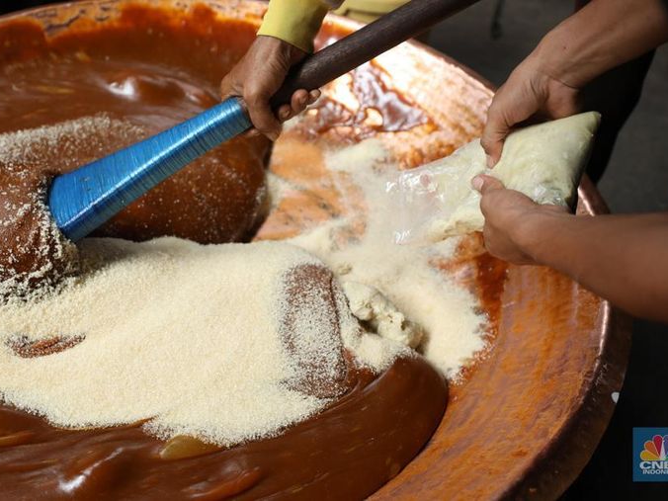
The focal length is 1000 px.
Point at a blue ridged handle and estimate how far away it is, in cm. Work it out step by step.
Position in the image: (137, 169)
Opposite edges: (54, 216), (244, 110)
Size in pixels = √((244 − 54)² + (216 − 110)²) = 218 px
Physical size ≈ 23.0 cm
Distance from the camera = focal length × physical size / size in pixels = 1000 × 23.0 / 218 = 105.5 cm
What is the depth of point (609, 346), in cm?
94.9
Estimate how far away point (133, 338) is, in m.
0.990
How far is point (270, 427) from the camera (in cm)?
92.6
